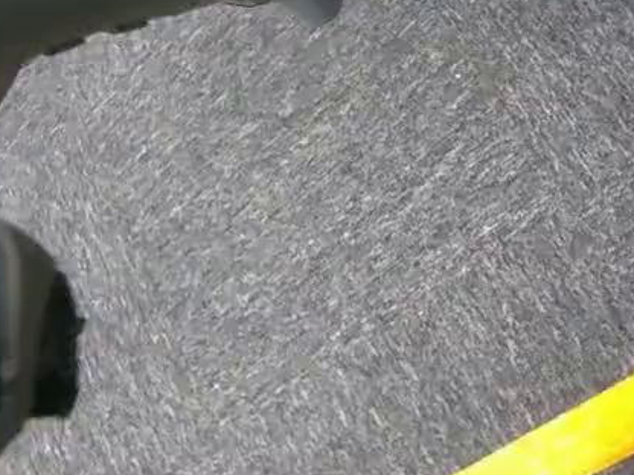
Estimate how far the spot at pixel column 500, row 122 lies from the spot at pixel column 383, row 280 in the physical scene. Tell me briefly.
20.9 centimetres or so.

Say how far the spot at pixel column 543, row 436 is from the spot at pixel column 264, row 405. Tell me briefly.
Approximately 32.8 centimetres.

Work out how far the spot at pixel column 383, row 280 is from the camera's viewpoint. Tell me briefly.
Its depth is about 70.3 centimetres.

Next, the distance between the spot at pixel column 337, row 382 and the spot at pixel column 630, row 2. Tell me briefly.
Estimated: 49.4 centimetres.

